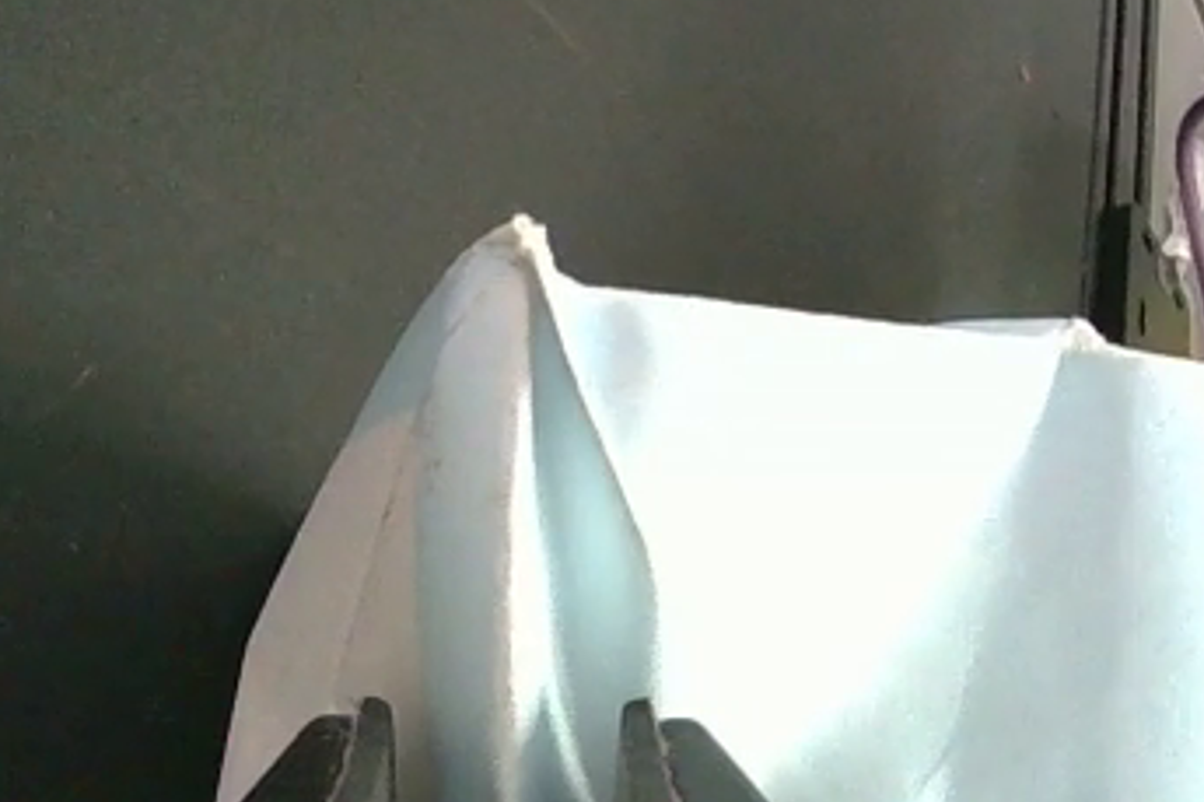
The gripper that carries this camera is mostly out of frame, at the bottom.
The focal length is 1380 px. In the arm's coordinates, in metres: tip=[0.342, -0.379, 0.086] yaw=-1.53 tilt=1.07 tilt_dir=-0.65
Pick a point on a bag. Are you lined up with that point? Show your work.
Bag: at (1020, 663)
Spot straight below the gripper: (505, 794)
Error right in the picture ≈ 0.026 m
Error up in the picture ≈ 0.009 m
Picture right, in the arm's axes = (cos(yaw), sin(yaw)) = (cos(-1.53), sin(-1.53)) = (0.041, -0.999)
Picture up, in the arm's axes = (-sin(yaw), cos(yaw)) = (0.999, 0.041)
Move = error right × picture right + error up × picture up = 0.026 × (0.041, -0.999) + 0.009 × (0.999, 0.041) = (0.010, -0.026) m
Goal = tip + move = (0.342, -0.379) + (0.010, -0.026) = (0.352, -0.405) m
Distance to move = √(0.010² + (-0.026)²) = 0.028 m
Lined up (within 0.02 m)? 0.028 ≥ 0.02, so no
